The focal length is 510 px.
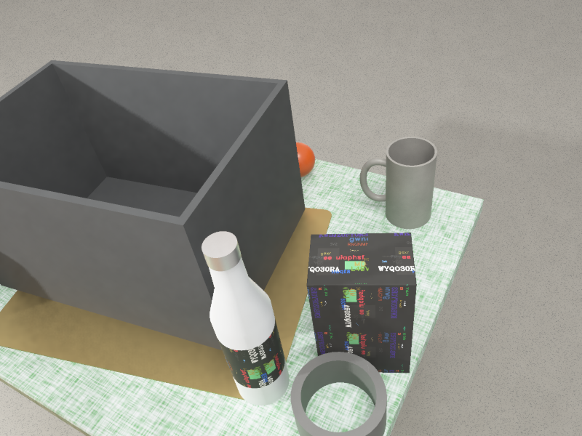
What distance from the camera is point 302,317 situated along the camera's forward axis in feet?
2.088

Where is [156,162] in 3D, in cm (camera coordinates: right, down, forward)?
(-21.8, -9.0, 81.5)

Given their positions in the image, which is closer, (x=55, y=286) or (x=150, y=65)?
(x=55, y=286)

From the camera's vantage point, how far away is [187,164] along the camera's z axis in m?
0.790

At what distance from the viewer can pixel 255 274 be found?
63.6 cm

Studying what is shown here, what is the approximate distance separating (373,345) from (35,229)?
0.397 metres

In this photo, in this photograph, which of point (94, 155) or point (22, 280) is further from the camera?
point (94, 155)

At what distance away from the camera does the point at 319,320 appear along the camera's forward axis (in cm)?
50.8

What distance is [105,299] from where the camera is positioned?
2.084 ft

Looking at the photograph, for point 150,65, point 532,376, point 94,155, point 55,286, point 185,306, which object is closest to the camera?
point 185,306

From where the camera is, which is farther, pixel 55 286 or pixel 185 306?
pixel 55 286

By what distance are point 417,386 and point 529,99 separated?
54.77 inches

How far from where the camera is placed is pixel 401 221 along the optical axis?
717 mm

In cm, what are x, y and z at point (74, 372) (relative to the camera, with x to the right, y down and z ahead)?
(-26.5, 19.0, 62.0)

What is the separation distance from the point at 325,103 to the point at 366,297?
1861 mm

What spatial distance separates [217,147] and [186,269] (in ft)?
0.904

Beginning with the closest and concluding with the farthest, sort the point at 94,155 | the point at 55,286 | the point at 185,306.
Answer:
the point at 185,306 → the point at 55,286 → the point at 94,155

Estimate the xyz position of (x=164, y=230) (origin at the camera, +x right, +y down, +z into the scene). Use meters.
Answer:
(-0.119, 0.012, 0.475)

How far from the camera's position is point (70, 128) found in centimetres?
79.6

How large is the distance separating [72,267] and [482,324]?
1106 millimetres

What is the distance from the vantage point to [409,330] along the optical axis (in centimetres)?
50.6

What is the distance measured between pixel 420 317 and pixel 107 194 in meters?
0.551

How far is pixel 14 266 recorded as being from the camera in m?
0.669
